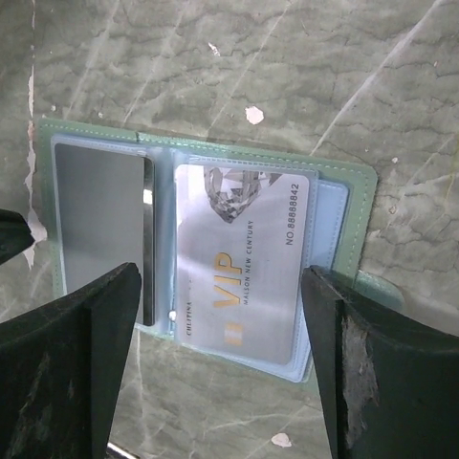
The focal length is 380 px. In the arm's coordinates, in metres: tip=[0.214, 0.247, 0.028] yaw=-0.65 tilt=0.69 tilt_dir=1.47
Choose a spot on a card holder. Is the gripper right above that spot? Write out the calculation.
Card holder: pixel (196, 174)
Where the gripper would land: (242, 255)
Error right in the picture ≈ -0.020 m
Error up in the picture ≈ 0.034 m
Picture right, in the arm's axes = (cos(yaw), sin(yaw)) = (cos(-0.65), sin(-0.65)) = (0.796, -0.605)
Picture up, in the arm's axes = (-sin(yaw), cos(yaw)) = (0.605, 0.796)
Move = error right * picture right + error up * picture up = -0.020 * (0.796, -0.605) + 0.034 * (0.605, 0.796) = (0.005, 0.039) m
Goal = tip + move = (0.214, 0.247) + (0.005, 0.039) = (0.219, 0.286) m
Distance to move = sqrt(0.005^2 + 0.039^2) = 0.039 m
Lined up (within 0.02 m)? 0.039 >= 0.02, so no
